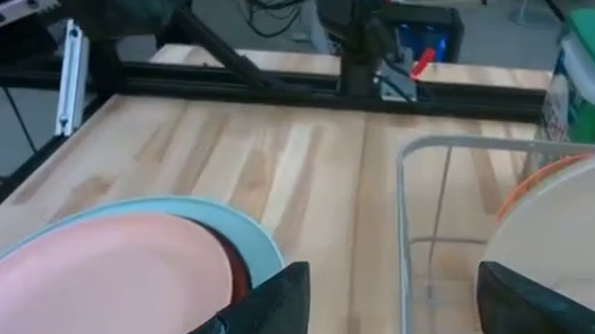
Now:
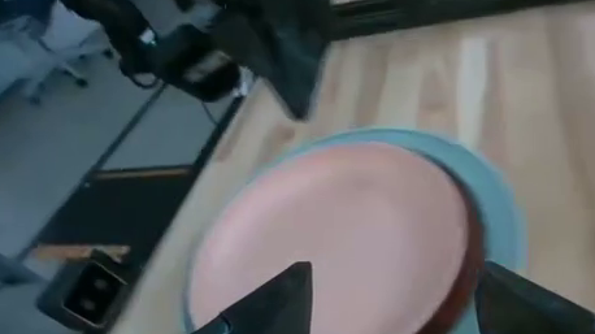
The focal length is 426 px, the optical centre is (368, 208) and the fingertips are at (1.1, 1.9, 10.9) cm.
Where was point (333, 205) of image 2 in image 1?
[126, 271]
